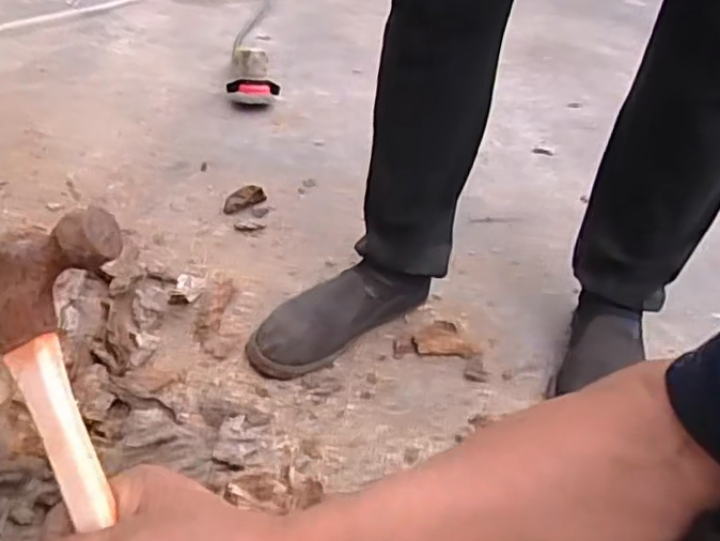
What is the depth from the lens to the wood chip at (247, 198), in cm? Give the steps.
Edge pixels: (222, 209), (264, 190)
Physical span across the line of sight ~ 7.4 cm
Span in the image = sqrt((264 - 222)**2 + (209 - 190)**2) = 46 px
Focal length ~ 690 px
Distance = focal length * physical span / span in the image = 690 * 7.4 / 46 = 111.0 cm
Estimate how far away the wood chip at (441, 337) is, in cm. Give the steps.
Edge pixels: (410, 342), (476, 345)
Physical span across the line of sight ~ 8.7 cm
Span in the image = sqrt((476 - 410)**2 + (345 - 342)**2) = 66 px
Distance = focal length * physical span / span in the image = 690 * 8.7 / 66 = 91.0 cm
